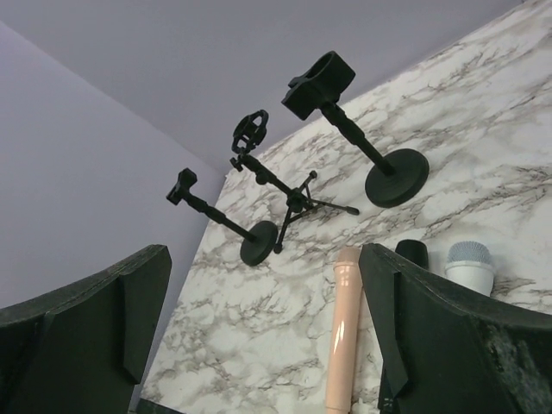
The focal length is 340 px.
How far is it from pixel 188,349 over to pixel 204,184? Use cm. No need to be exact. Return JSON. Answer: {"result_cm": 56}
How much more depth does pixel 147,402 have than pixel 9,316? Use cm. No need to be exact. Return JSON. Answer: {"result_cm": 68}
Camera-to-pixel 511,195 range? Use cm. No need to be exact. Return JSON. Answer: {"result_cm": 41}
